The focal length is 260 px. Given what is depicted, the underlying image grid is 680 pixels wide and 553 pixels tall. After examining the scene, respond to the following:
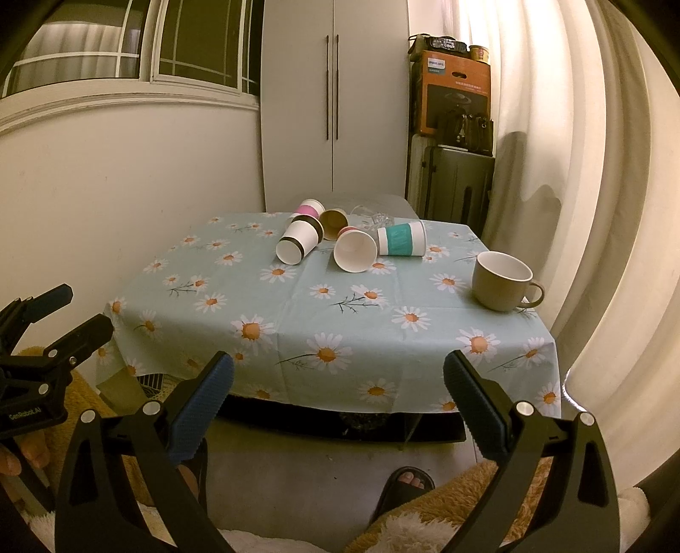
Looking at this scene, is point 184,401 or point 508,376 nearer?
point 184,401

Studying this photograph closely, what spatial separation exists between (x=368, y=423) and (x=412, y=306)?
0.318 meters

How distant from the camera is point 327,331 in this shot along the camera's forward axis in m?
0.332

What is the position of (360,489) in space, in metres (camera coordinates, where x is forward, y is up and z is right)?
(0.457, -0.473, 0.053)

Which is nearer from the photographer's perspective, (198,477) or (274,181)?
(198,477)

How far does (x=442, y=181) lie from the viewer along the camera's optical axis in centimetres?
115.1

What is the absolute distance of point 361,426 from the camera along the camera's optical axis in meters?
0.529

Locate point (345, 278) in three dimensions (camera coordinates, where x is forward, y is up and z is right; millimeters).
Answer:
(442, 7, 13)

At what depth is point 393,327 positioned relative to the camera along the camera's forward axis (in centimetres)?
33.6

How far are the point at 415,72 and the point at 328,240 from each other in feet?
4.651

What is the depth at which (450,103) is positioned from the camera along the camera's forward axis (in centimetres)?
109.1

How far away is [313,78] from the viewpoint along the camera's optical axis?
132.9 centimetres

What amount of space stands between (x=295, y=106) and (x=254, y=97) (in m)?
0.305

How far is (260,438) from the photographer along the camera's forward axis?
1.862 ft

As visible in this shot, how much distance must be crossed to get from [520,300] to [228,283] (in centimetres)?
48.4

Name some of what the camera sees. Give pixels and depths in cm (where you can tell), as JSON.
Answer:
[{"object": "brown-banded cup", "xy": [297, 244], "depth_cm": 45.7}, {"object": "clear glass", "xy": [376, 217]}, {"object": "red-banded cup", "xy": [355, 251], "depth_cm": 44.6}, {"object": "brown cup", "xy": [334, 221], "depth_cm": 57.5}, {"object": "pink-banded cup", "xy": [306, 209]}, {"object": "beige mug", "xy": [503, 280], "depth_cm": 31.9}]

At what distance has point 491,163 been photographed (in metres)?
1.029

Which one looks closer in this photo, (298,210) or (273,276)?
(273,276)
